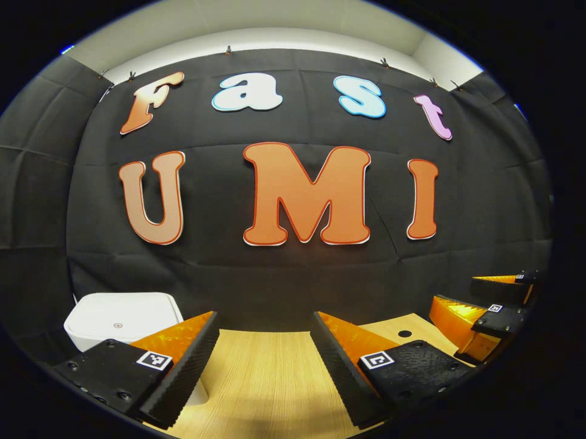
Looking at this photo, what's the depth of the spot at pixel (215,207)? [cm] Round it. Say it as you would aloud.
Fifty-eight centimetres.
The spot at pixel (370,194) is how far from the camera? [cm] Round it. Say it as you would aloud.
Sixty-two centimetres.
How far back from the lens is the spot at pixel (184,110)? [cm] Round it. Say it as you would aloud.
Fifty-four centimetres.
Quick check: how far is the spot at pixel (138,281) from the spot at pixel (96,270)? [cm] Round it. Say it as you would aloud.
Twenty-three centimetres.
